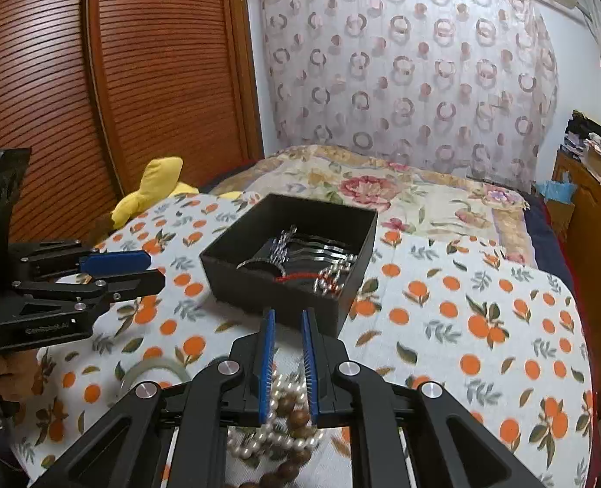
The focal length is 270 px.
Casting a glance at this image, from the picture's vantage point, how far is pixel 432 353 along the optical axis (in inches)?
7.50

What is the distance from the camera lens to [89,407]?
5.76 inches

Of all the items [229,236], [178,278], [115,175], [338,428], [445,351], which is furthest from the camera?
[115,175]

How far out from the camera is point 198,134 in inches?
40.14

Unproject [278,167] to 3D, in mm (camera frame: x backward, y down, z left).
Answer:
(-1206, -358, 102)

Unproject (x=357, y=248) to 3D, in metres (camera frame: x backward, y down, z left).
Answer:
(-0.291, 0.005, -0.062)

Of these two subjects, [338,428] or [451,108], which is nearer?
[338,428]

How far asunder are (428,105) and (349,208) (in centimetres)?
184.1

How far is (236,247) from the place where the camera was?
10.56 inches

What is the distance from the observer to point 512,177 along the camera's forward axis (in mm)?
1494

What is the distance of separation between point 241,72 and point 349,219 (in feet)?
3.995

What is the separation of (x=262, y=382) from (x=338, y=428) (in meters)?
0.121

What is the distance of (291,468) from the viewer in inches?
4.75

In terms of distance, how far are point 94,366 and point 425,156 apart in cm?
214.3

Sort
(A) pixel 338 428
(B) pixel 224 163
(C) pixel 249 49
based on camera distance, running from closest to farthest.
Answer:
(A) pixel 338 428 < (B) pixel 224 163 < (C) pixel 249 49

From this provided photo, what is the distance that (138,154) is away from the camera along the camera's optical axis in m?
0.777

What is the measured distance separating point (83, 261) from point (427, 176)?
133.3cm

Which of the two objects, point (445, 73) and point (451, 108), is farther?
point (451, 108)

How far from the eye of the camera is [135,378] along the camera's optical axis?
0.179 m

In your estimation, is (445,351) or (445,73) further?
(445,73)

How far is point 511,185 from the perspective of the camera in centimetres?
151.2

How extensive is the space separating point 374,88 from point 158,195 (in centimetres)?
175.0

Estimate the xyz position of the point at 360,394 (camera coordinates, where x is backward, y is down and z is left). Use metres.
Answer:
(-0.064, 0.042, -0.017)
